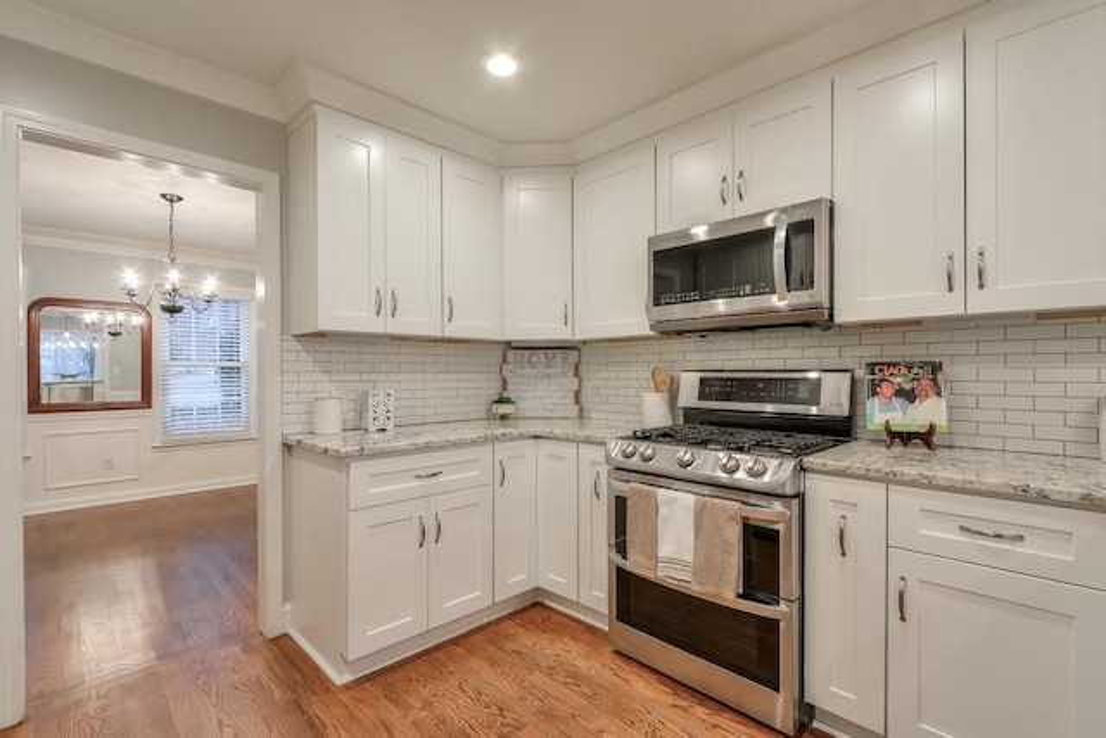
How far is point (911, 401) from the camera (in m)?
1.989
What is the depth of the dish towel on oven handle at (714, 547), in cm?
190.9
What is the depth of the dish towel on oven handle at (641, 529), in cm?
215.0
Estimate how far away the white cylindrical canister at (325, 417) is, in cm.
255.3
